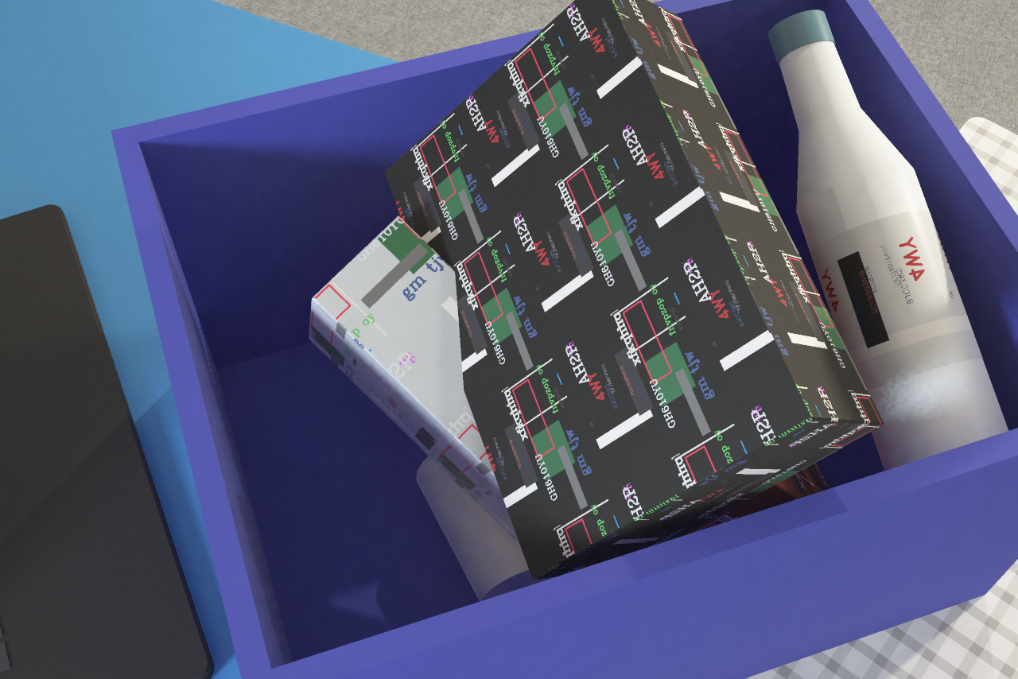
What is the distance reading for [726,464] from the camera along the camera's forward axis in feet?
1.624

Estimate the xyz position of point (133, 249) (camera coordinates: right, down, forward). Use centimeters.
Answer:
(-25.3, -6.1, 86.3)

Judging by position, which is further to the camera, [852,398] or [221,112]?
[221,112]

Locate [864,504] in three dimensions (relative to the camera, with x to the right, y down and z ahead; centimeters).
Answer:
(14.7, 6.8, 53.0)

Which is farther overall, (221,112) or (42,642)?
(42,642)

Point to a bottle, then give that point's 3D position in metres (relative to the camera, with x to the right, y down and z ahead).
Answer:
[881, 261], at (0.176, -0.037, 0.603)

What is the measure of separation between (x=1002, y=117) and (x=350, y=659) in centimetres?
200.2

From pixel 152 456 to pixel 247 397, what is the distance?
68 mm

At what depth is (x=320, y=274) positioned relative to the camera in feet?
2.510

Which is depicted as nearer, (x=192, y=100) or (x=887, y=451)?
(x=887, y=451)

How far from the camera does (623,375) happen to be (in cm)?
53.1

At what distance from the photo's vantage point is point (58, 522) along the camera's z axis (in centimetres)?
74.3

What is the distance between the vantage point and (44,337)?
0.810 m

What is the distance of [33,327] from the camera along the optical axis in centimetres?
81.4

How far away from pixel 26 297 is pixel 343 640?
0.313m

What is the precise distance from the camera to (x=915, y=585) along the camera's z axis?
0.669 metres

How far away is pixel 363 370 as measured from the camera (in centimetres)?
63.0

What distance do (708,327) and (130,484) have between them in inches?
15.91
